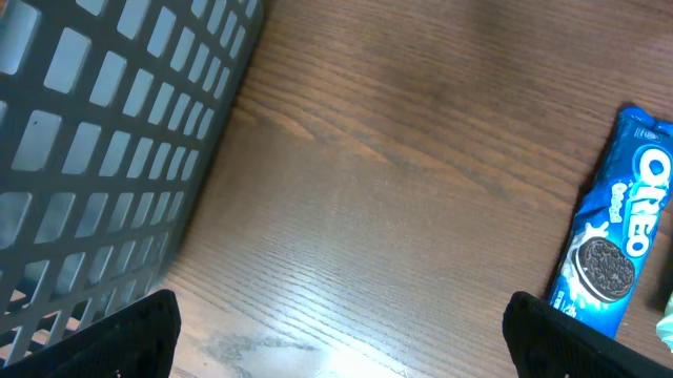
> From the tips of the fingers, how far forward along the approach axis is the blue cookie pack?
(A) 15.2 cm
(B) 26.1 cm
A
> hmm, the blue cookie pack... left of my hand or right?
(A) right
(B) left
A
